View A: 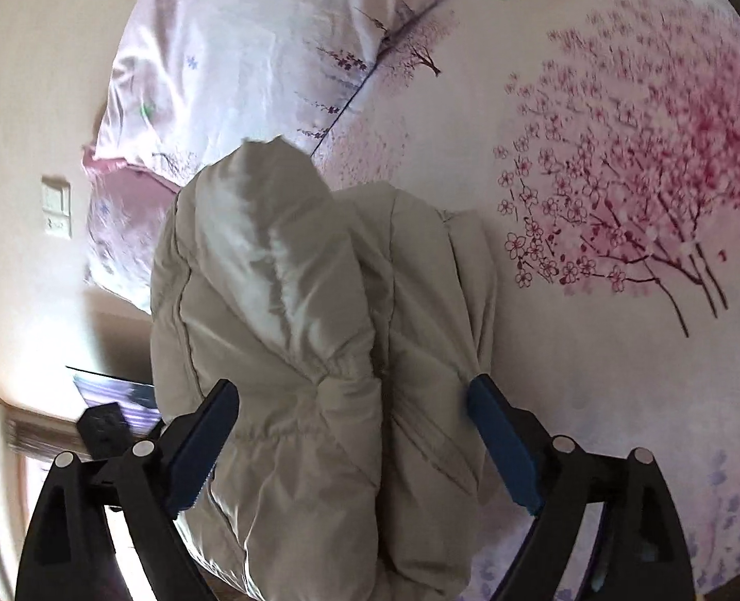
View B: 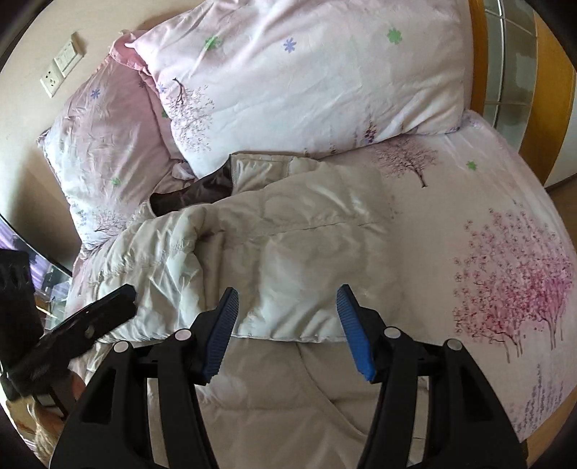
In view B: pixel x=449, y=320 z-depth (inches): 7
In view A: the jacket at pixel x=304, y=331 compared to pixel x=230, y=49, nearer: jacket at pixel x=304, y=331
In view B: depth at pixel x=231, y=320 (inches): 4
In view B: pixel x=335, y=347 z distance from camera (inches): 6
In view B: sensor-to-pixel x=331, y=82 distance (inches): 11
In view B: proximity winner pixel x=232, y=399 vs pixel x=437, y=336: pixel x=232, y=399
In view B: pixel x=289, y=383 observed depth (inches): 6
